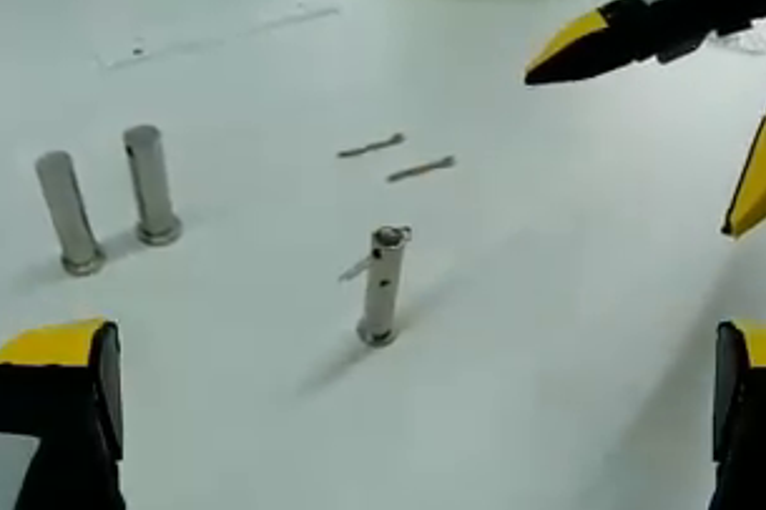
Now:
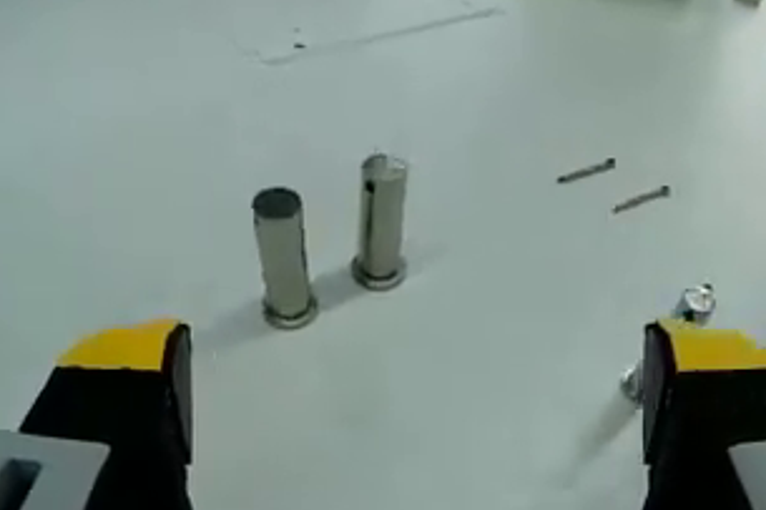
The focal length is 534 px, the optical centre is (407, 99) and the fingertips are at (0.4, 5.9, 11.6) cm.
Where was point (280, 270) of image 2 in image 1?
[68, 229]
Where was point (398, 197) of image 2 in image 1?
[154, 162]
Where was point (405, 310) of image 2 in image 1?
[185, 265]
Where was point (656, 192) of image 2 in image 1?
[438, 162]
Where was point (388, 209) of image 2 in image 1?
[147, 173]
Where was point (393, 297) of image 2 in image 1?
[171, 252]
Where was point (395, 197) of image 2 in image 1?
[151, 162]
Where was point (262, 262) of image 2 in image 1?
[50, 217]
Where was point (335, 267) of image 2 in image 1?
[120, 230]
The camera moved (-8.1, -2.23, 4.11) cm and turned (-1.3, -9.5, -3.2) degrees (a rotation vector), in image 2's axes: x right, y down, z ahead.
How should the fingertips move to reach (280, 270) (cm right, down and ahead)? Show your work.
Match in image 1: (68, 229)
Lens distortion: too large to triangulate
Depth by eye ≈ 20.2 cm
Right of the camera ≈ -5.1 cm
Down from the camera ≈ 6.8 cm
From the fingertips = (right, down, depth) − fingertips = (-5.1, 6.8, 20.2) − (0.4, 5.9, 11.6) = (-5.5, 0.9, 8.6) cm
Would the fingertips close on that exact spot? no
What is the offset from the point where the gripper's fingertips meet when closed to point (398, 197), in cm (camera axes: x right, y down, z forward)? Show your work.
Match in image 1: (154, 162)
Lens distortion: too large to triangulate
Depth by eye ≈ 22.3 cm
Right of the camera = (x − centre x) × depth / focal length = (398 − 407) × 22.3 / 534 = -0.4 cm
Down from the camera = (y − centre y) × depth / focal length = (197 − 99) × 22.3 / 534 = 4.1 cm
From the fingertips = (right, down, depth) − fingertips = (-0.4, 4.1, 22.3) − (0.4, 5.9, 11.6) = (-0.8, -1.8, 10.7) cm
Would the fingertips close on that exact spot? no
